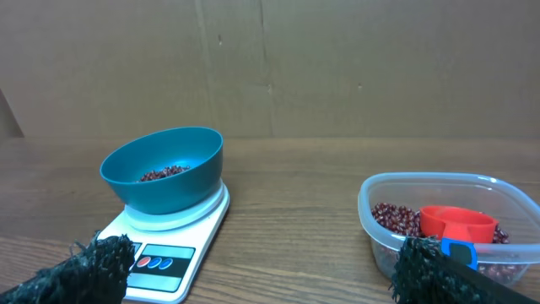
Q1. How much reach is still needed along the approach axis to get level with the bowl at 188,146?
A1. 34.9 centimetres

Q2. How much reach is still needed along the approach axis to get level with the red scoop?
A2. 13.3 centimetres

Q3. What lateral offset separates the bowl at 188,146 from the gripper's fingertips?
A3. 13.6 centimetres left

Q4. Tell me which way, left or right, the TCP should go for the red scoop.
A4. Right

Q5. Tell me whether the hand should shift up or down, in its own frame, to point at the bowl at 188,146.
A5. Down

